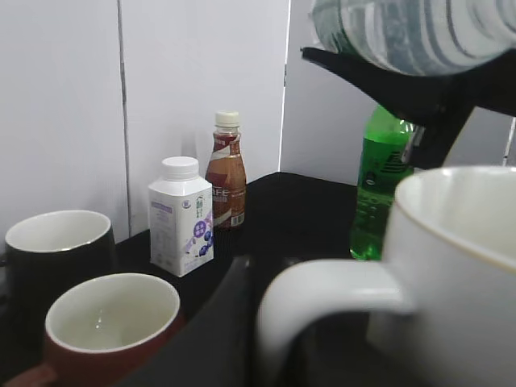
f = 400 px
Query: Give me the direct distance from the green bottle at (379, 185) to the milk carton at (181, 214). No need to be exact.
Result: 22 centimetres
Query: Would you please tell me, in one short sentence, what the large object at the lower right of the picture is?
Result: It is a white mug with a handle.
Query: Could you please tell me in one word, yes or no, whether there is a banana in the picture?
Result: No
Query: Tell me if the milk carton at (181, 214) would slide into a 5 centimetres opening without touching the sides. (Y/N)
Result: N
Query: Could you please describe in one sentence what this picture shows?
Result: The picture shows several cups and mugs, a small white carton, a brown drink bottle and a green bottle on a black surface, with pale panels behind them and part of a dark gripper at the upper right.
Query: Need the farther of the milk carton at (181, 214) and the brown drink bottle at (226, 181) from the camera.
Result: the brown drink bottle
